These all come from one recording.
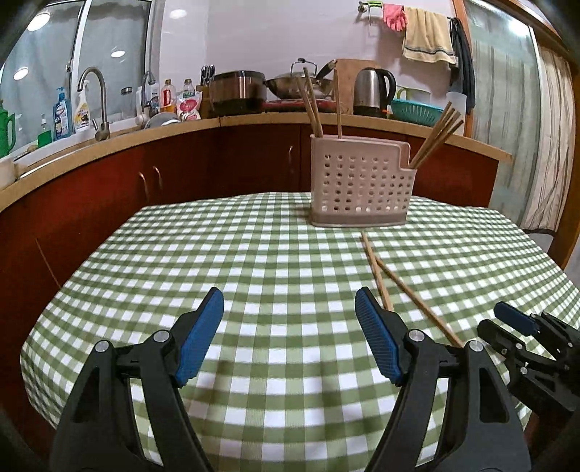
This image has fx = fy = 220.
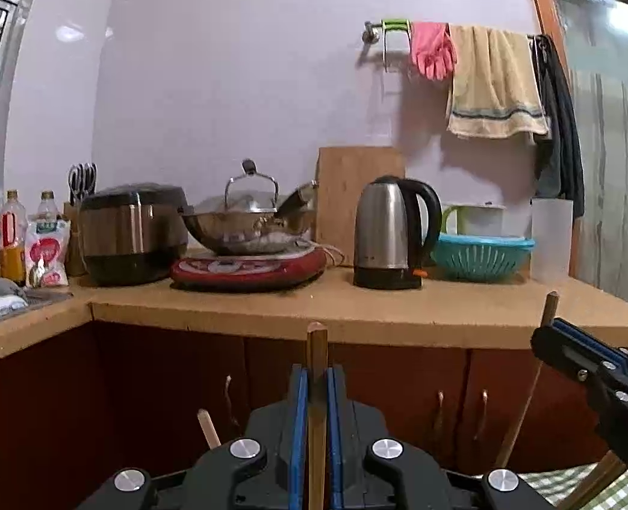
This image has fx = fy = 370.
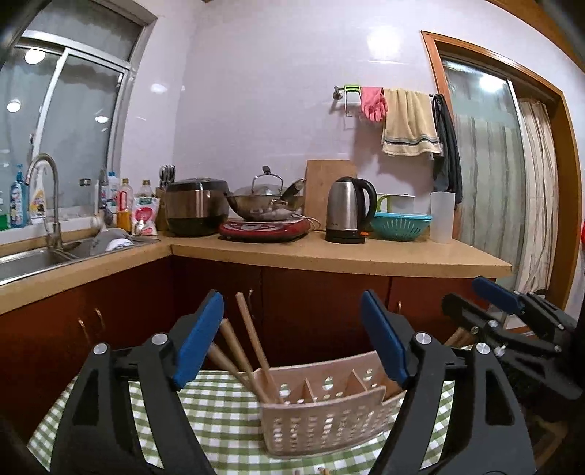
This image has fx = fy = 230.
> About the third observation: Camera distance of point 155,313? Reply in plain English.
Its depth is about 64.6 cm.
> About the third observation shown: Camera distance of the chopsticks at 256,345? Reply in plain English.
The depth is 22.7 cm.
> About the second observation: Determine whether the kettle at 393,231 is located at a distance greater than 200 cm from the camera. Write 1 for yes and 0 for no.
0
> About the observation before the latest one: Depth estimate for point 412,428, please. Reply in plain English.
56.0 cm from the camera.
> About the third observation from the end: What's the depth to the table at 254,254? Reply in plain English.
That's 30.7 cm.
